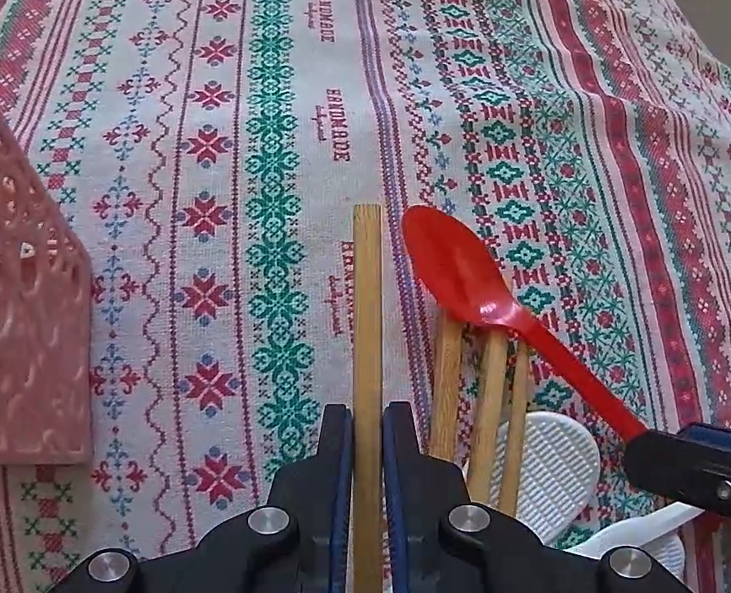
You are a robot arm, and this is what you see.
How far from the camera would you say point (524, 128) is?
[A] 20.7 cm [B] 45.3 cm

A

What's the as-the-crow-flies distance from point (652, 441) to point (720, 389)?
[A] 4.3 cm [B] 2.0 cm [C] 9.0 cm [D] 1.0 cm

C

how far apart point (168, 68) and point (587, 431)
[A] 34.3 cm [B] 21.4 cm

B

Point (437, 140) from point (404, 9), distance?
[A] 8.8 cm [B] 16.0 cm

A

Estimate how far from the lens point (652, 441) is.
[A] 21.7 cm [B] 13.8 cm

B

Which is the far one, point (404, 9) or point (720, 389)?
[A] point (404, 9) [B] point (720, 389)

A

